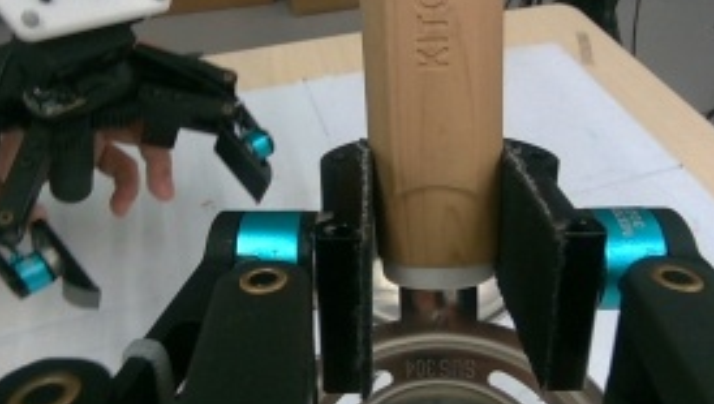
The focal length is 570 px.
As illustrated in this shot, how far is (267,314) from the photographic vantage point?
0.062 m

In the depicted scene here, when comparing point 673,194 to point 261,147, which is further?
point 673,194

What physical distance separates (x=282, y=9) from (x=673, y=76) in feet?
4.212

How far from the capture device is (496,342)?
103 mm

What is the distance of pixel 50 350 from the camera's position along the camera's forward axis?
33.3 cm

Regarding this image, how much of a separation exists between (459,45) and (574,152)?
39.2 cm

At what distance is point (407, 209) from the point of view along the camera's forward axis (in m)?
0.098

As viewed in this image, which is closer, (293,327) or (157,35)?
(293,327)

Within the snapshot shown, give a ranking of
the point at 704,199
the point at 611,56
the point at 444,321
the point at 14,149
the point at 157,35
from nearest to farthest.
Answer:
the point at 444,321
the point at 14,149
the point at 704,199
the point at 611,56
the point at 157,35

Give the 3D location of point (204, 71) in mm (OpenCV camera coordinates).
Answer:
(-80, -68, 296)

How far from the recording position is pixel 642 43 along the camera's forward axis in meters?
1.839

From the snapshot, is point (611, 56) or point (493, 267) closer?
point (493, 267)

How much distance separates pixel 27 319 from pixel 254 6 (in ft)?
5.703

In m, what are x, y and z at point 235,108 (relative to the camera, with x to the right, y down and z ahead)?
(-0.064, -0.050, 0.302)

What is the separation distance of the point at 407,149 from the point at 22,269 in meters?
0.202

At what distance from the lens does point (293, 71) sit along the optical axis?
0.547m

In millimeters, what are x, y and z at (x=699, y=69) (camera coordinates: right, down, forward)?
(1087, -421, 1733)

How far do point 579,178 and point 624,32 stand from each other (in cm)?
172.5

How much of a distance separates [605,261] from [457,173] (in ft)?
0.097

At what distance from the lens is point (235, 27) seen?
1.826 metres

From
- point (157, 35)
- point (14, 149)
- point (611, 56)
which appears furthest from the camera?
point (157, 35)

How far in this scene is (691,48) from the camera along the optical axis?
1.817 metres

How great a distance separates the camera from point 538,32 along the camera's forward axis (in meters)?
0.607
